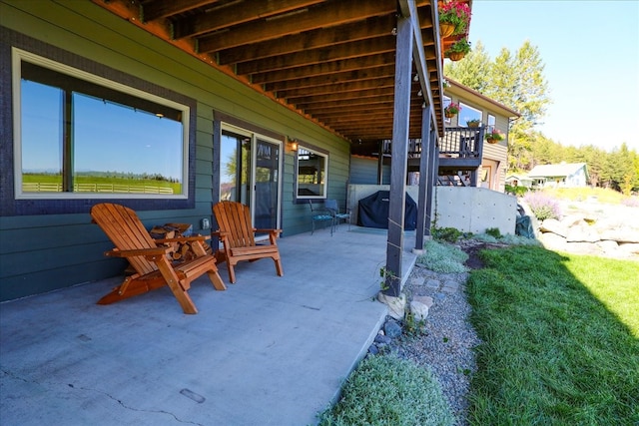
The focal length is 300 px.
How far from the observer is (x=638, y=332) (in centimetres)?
251

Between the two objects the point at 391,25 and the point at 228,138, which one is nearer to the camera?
the point at 391,25

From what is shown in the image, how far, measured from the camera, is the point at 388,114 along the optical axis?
20.6ft

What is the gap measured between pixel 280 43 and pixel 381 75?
148 cm

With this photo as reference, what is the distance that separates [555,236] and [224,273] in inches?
307

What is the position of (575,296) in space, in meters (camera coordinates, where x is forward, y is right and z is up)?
(3.35, 2.84, -0.93)

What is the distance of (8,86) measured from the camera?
223 cm

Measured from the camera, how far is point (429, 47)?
11.5 ft

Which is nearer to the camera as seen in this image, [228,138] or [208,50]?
[208,50]

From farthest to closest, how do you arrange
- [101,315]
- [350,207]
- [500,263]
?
[350,207]
[500,263]
[101,315]

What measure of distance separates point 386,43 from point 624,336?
3485 millimetres

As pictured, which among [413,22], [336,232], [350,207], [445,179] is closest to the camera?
[413,22]

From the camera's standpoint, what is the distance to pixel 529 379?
5.94 feet

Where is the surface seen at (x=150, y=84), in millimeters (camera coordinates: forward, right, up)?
(3215, -1798, 1368)

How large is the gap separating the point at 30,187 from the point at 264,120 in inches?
130

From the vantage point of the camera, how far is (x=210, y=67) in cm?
396

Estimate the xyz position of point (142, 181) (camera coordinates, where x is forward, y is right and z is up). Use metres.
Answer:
(3.36, -1.97, 0.36)

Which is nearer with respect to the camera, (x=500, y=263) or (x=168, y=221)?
(x=168, y=221)

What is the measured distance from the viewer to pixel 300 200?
6.39 metres

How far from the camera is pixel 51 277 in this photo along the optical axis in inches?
101

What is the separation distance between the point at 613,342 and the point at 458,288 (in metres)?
1.36

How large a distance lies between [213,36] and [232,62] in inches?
16.9

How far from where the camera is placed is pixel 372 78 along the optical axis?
4312 millimetres
